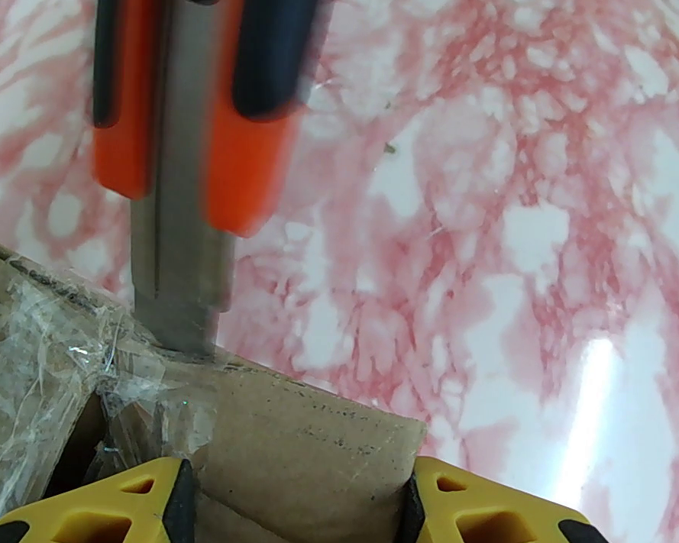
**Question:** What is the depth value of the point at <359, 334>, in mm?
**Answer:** Around 258 mm.

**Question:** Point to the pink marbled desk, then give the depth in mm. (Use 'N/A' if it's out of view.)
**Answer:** <538, 179>, 287 mm

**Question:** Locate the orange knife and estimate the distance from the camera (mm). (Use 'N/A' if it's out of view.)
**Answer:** <180, 179>, 72 mm

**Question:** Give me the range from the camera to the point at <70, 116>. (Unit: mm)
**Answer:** Around 305 mm.

